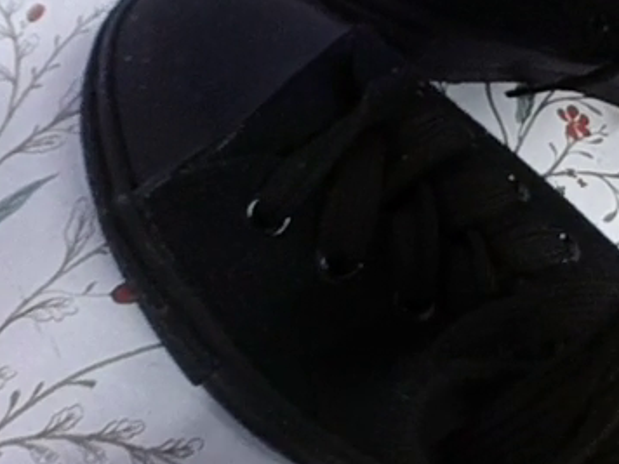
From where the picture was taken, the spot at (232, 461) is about 0.13m away.
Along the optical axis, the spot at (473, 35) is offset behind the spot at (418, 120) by 0.05m.
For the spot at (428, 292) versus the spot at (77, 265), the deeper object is the spot at (77, 265).
